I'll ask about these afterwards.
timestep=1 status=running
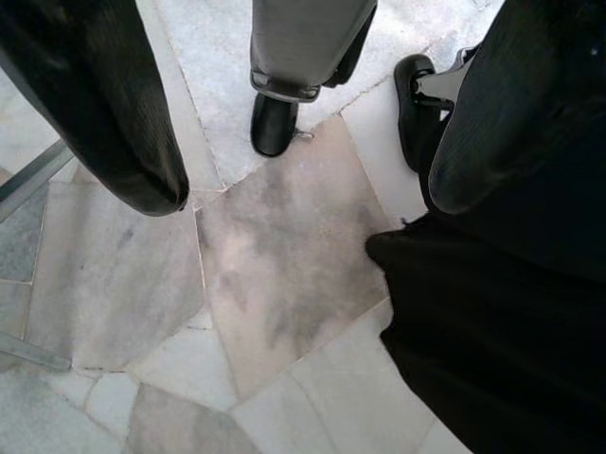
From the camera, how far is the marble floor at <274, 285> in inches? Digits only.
25.4

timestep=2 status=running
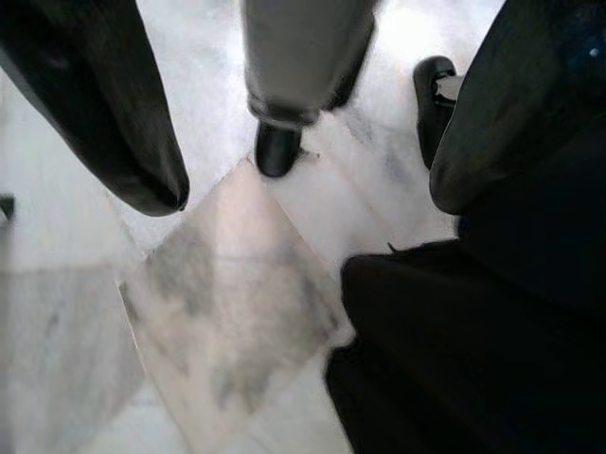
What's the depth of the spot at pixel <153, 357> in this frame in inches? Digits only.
24.1

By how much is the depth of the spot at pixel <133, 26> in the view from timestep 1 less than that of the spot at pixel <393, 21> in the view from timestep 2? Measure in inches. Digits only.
21.4

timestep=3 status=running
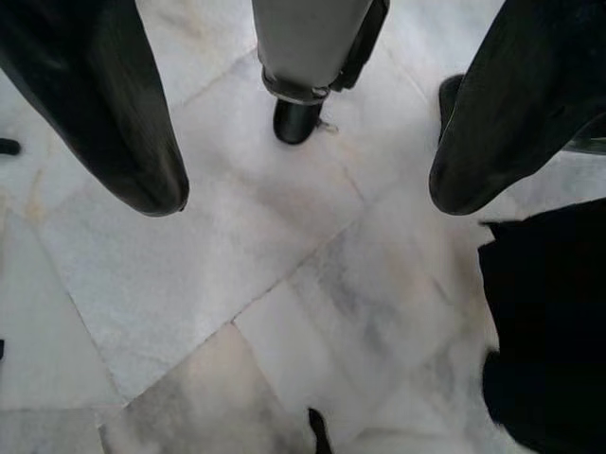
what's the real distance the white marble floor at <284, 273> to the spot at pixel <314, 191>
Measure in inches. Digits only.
5.8

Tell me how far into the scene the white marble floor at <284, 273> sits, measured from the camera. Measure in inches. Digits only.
24.8

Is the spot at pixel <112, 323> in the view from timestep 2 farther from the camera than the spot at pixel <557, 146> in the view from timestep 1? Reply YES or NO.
YES

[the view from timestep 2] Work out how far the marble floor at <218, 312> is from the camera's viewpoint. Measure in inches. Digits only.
24.4

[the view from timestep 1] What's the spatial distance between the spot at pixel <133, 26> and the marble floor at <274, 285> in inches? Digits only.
23.3

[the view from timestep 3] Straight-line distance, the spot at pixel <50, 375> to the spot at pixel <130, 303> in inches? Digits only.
7.0

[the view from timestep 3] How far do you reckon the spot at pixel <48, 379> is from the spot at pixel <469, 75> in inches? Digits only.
29.5

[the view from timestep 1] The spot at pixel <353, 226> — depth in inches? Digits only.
25.5

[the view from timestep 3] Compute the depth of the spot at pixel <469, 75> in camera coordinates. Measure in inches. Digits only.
3.2

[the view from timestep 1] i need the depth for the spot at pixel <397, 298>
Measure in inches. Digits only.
22.6

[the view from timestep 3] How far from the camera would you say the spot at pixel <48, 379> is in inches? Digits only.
24.0

